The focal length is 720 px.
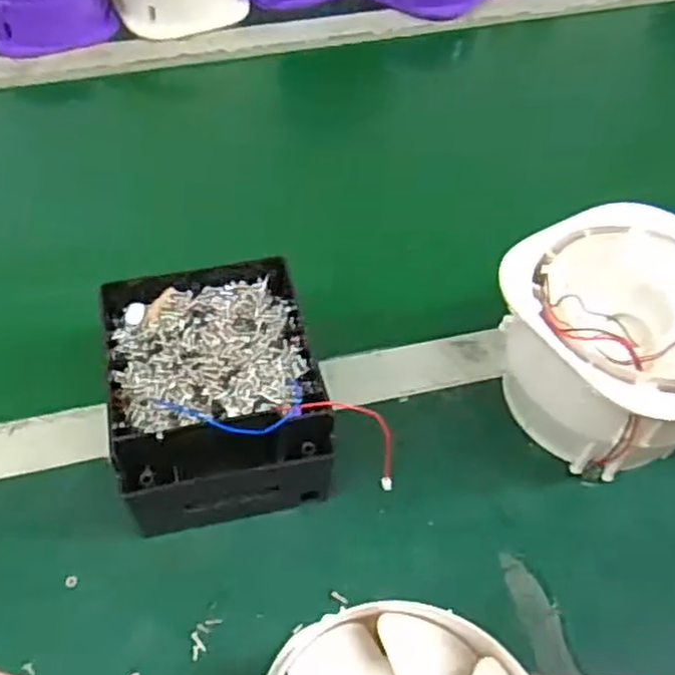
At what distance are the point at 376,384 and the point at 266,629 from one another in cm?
17.4

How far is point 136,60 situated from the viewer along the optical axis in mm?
717

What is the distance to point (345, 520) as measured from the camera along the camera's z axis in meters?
0.430

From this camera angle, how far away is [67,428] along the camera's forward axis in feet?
1.467

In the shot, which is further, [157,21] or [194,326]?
[157,21]

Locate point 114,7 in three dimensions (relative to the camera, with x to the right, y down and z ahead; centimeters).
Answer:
(-24.4, -36.2, 76.4)

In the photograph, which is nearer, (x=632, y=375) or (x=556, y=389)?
(x=632, y=375)

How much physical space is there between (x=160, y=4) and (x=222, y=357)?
1.635 ft

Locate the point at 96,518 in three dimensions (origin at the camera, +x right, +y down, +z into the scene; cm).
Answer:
(-13.9, 10.4, 40.8)

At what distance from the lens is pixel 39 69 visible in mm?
696

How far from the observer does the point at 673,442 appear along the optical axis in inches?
17.41

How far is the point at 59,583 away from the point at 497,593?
241 mm

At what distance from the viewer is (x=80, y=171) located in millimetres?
855

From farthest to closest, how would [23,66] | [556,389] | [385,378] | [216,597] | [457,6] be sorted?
[457,6]
[23,66]
[385,378]
[556,389]
[216,597]

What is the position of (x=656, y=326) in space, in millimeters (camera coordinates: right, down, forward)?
(186, -7, 442)

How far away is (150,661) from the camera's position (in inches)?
14.58

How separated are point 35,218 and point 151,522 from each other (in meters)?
0.599

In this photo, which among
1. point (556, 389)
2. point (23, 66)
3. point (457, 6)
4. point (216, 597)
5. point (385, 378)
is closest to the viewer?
point (216, 597)

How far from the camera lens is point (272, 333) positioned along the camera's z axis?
0.431 m

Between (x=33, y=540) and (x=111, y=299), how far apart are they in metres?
0.148

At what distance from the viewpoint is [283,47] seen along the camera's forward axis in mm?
769

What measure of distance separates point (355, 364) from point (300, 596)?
160 mm

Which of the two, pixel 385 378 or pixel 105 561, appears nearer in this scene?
pixel 105 561
